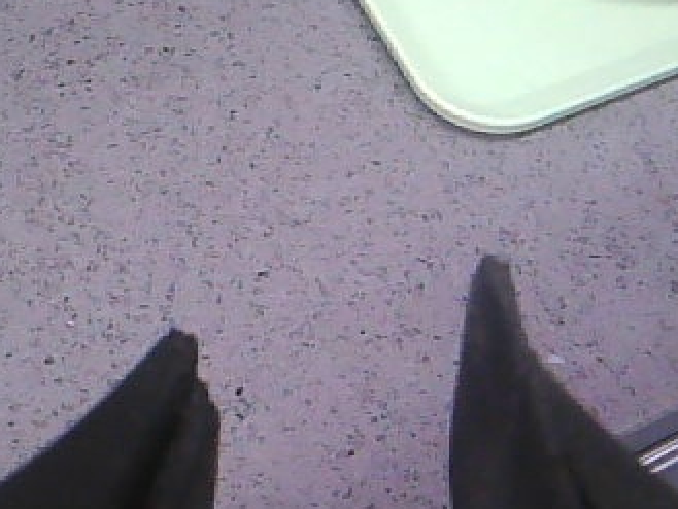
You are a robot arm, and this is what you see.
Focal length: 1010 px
Check the photo: how much farther is point column 19, row 209 than point column 130, row 398, in millimetres? Reply in plain English.

Just about 246 millimetres.

What's the camera depth reading for point column 289, row 73, in millimetres? Reply in plain English.

Maybe 385 millimetres.

What's the distance from my viewpoint to point column 97, row 435, in millimetres? Reply in plain English.

The camera is 95 millimetres from point column 97, row 435.

What distance separates point column 128, row 126 from the camera, in millimetres? Reply in plain English.

Close to 369 millimetres.

Checking: how far is point column 238, row 161 from my camera right now, in millimetres? Reply in plain English.

That's 365 millimetres.

